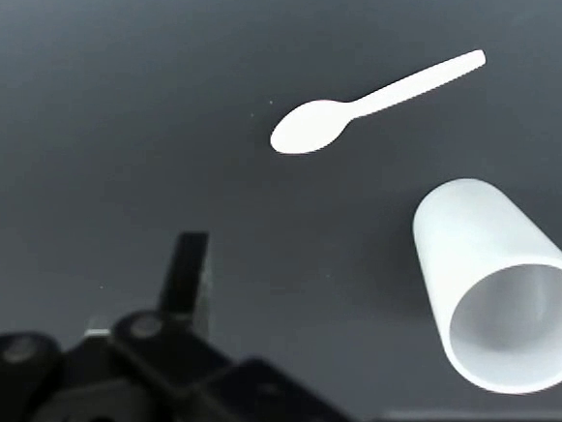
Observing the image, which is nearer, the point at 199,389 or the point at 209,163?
the point at 199,389

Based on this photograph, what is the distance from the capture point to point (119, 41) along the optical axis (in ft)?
1.47

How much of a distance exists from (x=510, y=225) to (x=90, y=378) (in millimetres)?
346

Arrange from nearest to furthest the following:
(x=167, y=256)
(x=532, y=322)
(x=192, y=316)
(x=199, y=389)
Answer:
(x=199, y=389) → (x=192, y=316) → (x=532, y=322) → (x=167, y=256)

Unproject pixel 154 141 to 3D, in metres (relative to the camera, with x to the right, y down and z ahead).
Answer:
(-0.086, -0.047, 0.476)

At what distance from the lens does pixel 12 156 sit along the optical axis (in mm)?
480

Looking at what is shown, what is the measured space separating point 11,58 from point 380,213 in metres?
0.27

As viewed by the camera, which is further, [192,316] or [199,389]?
[192,316]

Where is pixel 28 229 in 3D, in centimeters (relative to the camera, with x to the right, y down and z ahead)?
(-17.9, 1.3, 50.3)

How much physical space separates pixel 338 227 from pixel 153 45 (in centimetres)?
17.8

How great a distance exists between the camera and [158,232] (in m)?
0.51

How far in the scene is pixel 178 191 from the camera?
0.49 metres

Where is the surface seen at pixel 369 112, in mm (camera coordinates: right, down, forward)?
(59, -65, 468)

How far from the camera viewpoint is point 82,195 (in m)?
0.49

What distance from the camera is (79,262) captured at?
0.51 meters

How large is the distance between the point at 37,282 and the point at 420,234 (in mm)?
278

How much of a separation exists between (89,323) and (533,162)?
1.120ft

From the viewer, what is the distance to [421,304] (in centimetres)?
53.0

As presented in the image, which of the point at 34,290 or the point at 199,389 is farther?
the point at 34,290

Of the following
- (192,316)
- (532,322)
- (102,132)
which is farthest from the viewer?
(102,132)

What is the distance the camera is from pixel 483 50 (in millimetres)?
452

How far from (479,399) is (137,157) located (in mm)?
326

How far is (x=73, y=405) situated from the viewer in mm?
111
